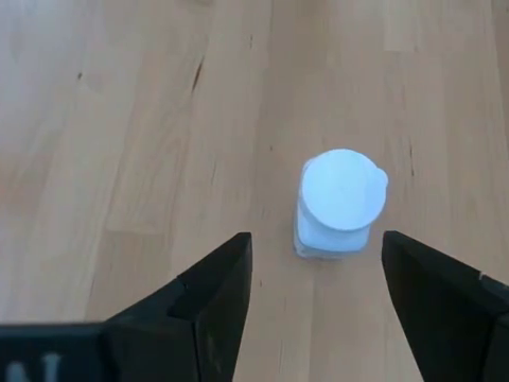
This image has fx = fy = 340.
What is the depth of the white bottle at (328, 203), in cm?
15.4
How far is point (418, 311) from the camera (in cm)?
8.6
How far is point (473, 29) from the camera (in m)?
0.285
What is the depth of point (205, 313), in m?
0.063
